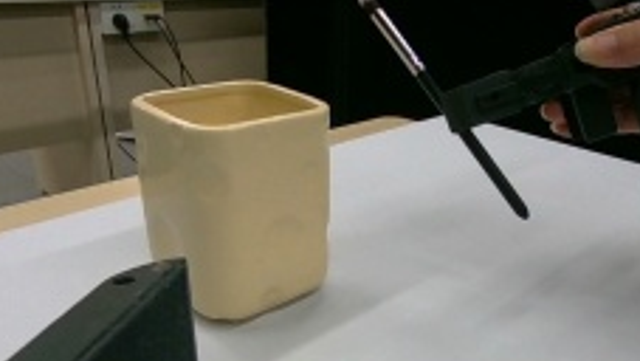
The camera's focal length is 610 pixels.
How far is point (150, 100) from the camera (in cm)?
32.4
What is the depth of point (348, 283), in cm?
37.9
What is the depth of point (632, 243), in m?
0.453
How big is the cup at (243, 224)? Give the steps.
True size ≈ 13.6 cm
Endpoints: (226, 81), (255, 314)
Size in pixels = √((255 − 226)² + (314 − 81)²) = 235 px
